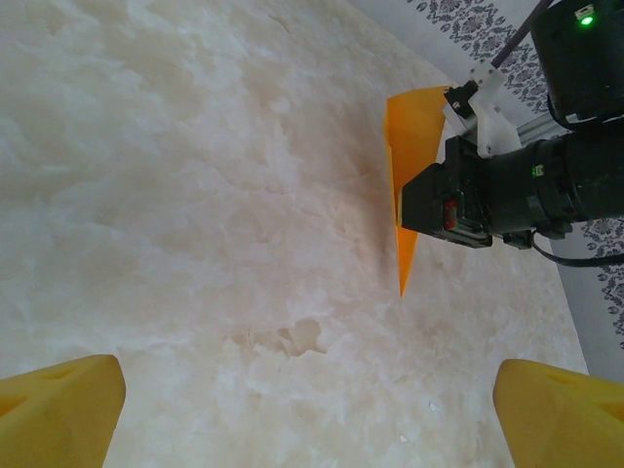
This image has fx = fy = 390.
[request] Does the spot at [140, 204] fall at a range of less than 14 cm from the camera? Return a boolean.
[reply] false
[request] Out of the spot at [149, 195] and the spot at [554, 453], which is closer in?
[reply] the spot at [554, 453]
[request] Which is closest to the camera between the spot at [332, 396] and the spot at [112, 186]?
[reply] the spot at [112, 186]
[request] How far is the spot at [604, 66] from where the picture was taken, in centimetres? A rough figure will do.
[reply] ~20 cm
